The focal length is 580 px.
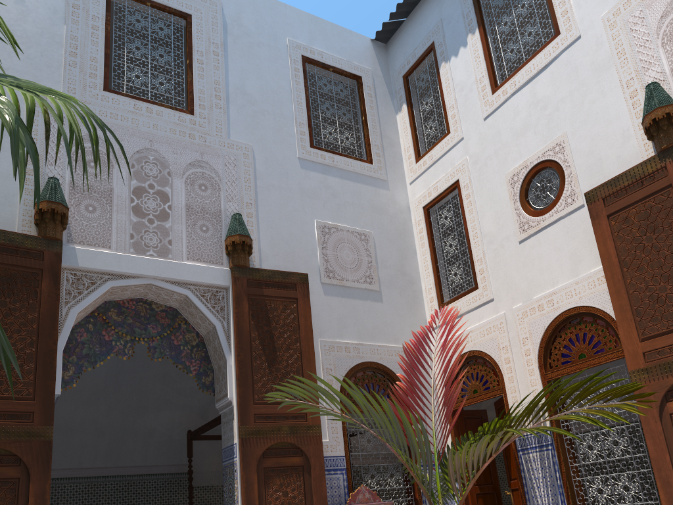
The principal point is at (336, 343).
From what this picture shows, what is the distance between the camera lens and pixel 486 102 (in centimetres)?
449

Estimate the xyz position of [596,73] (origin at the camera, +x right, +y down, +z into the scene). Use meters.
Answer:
(1.65, -1.71, 3.65)

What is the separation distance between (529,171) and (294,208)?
5.82ft

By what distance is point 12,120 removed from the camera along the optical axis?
208cm

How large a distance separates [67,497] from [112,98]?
3.73 m

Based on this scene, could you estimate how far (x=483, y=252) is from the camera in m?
4.40

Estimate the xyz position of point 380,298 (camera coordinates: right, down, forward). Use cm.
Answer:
(37, -37, 474)

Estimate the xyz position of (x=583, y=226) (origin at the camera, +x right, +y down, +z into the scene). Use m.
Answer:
(1.57, -0.74, 3.66)

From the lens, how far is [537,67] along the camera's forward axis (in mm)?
4069

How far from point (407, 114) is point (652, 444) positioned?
3685mm

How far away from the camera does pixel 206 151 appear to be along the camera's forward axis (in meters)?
4.30

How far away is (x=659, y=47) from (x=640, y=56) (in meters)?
0.11

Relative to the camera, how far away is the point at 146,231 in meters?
3.86

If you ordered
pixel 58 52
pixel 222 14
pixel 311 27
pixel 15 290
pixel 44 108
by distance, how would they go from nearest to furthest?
pixel 44 108
pixel 15 290
pixel 58 52
pixel 222 14
pixel 311 27

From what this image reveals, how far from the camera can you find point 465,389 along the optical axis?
451 centimetres

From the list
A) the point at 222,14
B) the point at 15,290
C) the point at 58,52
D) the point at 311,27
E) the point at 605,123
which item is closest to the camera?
the point at 15,290

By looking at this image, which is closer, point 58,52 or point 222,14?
point 58,52

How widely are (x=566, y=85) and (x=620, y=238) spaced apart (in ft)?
4.06

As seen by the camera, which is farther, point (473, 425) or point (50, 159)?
point (473, 425)

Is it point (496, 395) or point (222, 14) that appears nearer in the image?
point (496, 395)

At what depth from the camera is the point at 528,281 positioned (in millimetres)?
4015

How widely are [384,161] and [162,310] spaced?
2514 mm

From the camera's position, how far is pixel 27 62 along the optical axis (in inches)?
150
